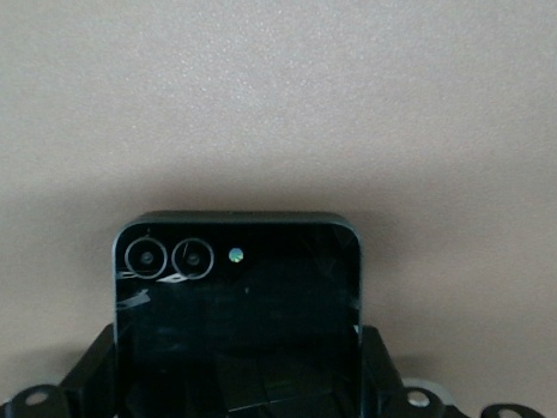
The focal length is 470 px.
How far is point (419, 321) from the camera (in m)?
0.15
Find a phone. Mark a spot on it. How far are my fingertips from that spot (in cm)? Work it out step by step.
Where the fingertips would meet: at (241, 343), depth ~ 16.4 cm
Phone: at (238, 303), depth ~ 13.6 cm
Ahead = object depth - fingertip depth = 13.6 - 16.4 = -2.8 cm
Right of the fingertips ~ 0.1 cm
Down from the fingertips ~ -2.3 cm
Straight-line distance = sqrt(ahead**2 + right**2 + down**2) = sqrt((-2.8)**2 + 0.1**2 + (-2.3)**2) = 3.6 cm
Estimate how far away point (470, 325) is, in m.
0.15
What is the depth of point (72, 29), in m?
0.14
